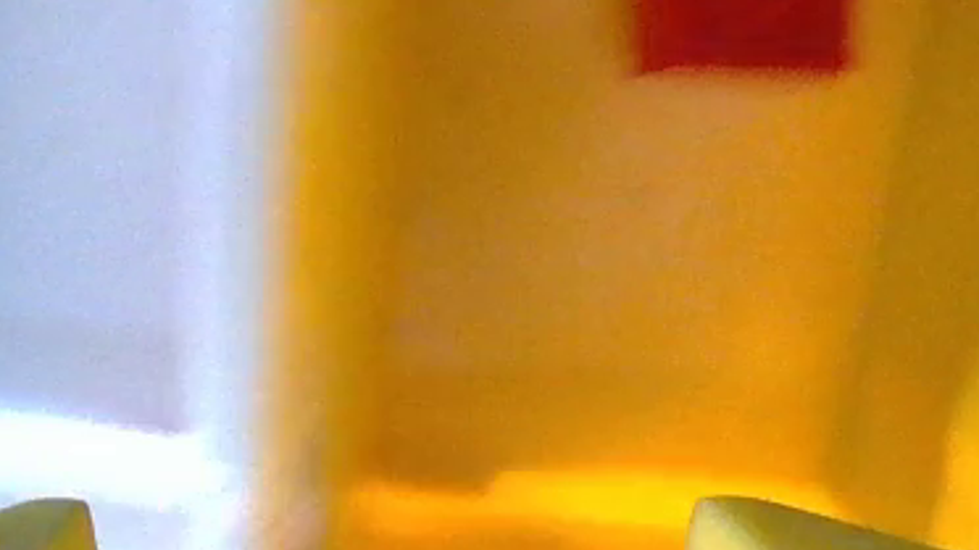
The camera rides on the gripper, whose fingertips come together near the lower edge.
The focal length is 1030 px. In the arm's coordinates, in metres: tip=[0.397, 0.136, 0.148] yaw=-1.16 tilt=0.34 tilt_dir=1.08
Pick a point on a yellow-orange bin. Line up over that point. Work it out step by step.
Yellow-orange bin: at (890, 293)
Where the gripper would land: (518, 208)
Offset right in the picture ≈ 0.076 m
Offset up in the picture ≈ -0.014 m
Picture right, in the arm's axes = (cos(yaw), sin(yaw)) = (cos(-1.16), sin(-1.16)) = (0.399, -0.917)
Picture up, in the arm's axes = (-sin(yaw), cos(yaw)) = (0.917, 0.399)
Move = offset right * picture right + offset up * picture up = 0.076 * (0.399, -0.917) + (-0.014) * (0.917, 0.399) = (0.017, -0.075) m
Goal = tip + move = (0.397, 0.136) + (0.017, -0.075) = (0.414, 0.061) m
Length of the move = sqrt(0.017^2 + (-0.075)^2) = 0.077 m
Lined up before moving (within 0.02 m)? 0.077 >= 0.02, so no
